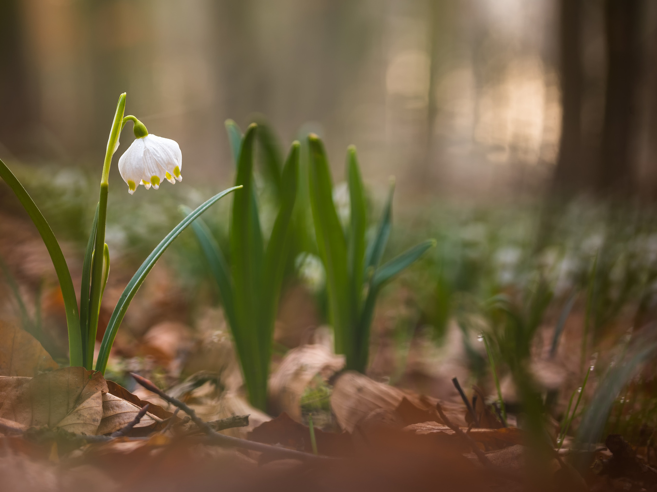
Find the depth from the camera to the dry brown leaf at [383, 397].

19.3 cm

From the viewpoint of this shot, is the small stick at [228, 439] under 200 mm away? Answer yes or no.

yes

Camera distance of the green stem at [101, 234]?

16.4 cm

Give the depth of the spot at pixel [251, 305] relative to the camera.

21.6 cm

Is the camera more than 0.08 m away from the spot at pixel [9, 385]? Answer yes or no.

yes

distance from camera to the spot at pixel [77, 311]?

16.9 cm

